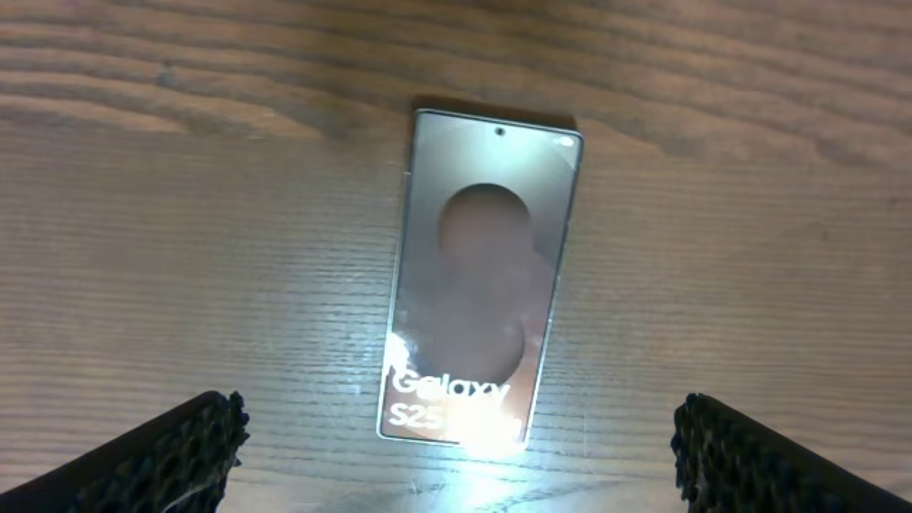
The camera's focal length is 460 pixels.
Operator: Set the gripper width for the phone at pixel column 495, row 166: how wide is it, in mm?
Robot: 75 mm
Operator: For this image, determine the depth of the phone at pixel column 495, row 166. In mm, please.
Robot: 208 mm
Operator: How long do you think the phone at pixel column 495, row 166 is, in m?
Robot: 0.160 m
